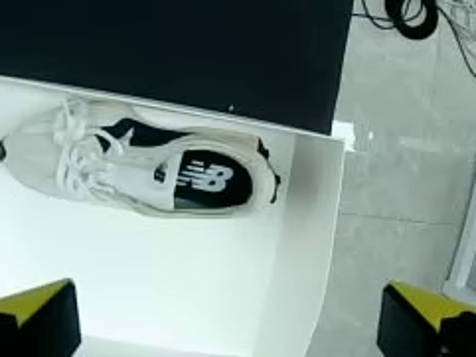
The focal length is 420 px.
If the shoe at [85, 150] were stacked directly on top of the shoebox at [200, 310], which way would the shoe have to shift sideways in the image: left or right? right
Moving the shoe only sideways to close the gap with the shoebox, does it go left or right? right
